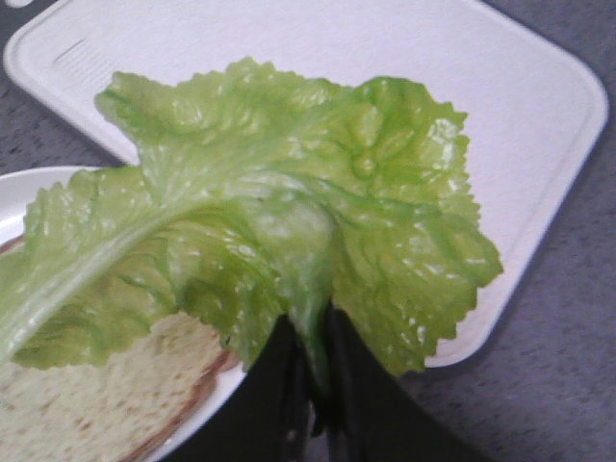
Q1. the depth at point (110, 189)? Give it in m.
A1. Roughly 0.128 meters.

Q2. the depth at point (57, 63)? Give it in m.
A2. Roughly 0.266 meters.

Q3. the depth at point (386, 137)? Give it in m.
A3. Roughly 0.144 meters.

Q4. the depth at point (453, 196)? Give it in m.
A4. Roughly 0.135 meters.

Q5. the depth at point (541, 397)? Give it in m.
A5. Roughly 0.235 meters.

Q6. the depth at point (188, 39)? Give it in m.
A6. Roughly 0.283 meters.

